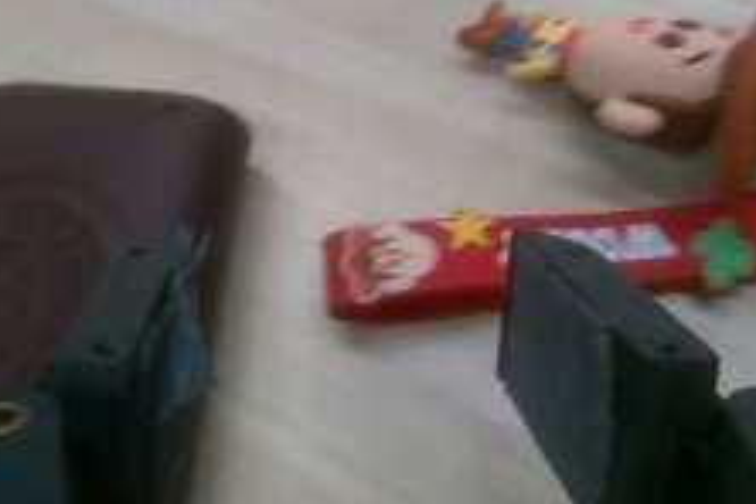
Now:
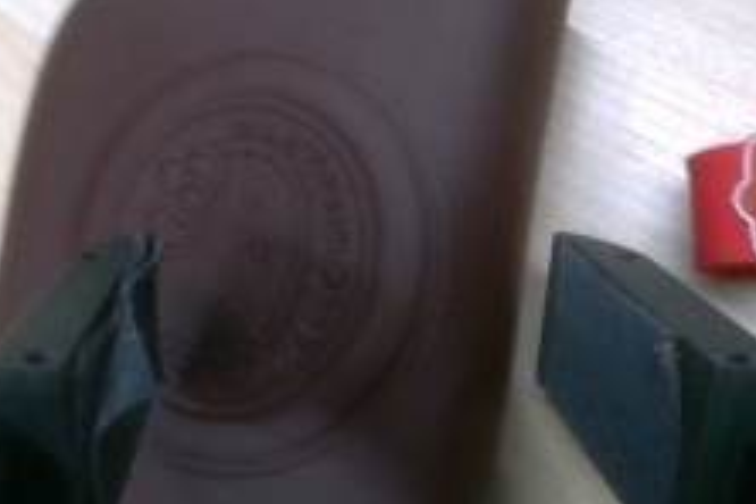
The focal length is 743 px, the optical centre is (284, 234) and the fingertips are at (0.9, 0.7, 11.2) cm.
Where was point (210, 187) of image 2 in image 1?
out of view
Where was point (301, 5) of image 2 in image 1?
[61, 143]
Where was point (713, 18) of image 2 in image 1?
[346, 163]
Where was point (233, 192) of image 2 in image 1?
[4, 272]
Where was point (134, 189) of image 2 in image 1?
out of view
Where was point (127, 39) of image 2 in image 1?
out of view
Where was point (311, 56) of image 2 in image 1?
[67, 176]
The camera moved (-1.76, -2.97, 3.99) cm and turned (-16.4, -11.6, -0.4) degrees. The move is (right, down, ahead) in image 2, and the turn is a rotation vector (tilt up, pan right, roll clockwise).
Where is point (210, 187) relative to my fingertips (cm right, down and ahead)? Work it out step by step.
Same point in image 1: out of view, so can't triangulate
Estimated depth ≈ 11.5 cm
Right of the camera = (x - centre x) · depth / focal length = (210 - 284) · 11.5 / 743 = -1.1 cm
Down from the camera = (y - centre y) · depth / focal length = (187 - 234) · 11.5 / 743 = -0.7 cm
From the fingertips = (right, down, depth) - fingertips = (-1.1, -0.7, 11.5) - (0.9, 0.7, 11.2) = (-2.0, -1.4, 0.3) cm
Between the fingers? maybe
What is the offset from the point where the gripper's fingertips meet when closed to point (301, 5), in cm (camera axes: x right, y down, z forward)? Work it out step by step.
Same point in image 1: (61, 143)
Lens distortion: small
Corrected for the turn = (61, 143) rotated by (16.4, 11.6, 0.4) degrees = (209, -80)
Disparity in x = 209 - 301 = -92 px
Pixels from centre = 209 - 284 = -75 px
Depth = (focal length · move right - pixels from centre · move ahead) / disparity = (743 · (-1.76) - (-75) · 3.99) / (-92) = (-1307.68 - (-299.25)) / (-92) = -1008.43 / (-92) = 11.0 cm
Right of the camera = (x - centre x) · depth / focal length = (301 - 284) · 11.0 / 743 = 0.3 cm
Down from the camera = (y - centre y) · depth / focal length = (5 - 234) · 11.0 / 743 = -3.4 cm
From the fingertips = (right, down, depth) - fingertips = (0.3, -3.4, 11.0) - (0.9, 0.7, 11.2) = (-0.6, -4.1, -0.2) cm
Between the fingers? no
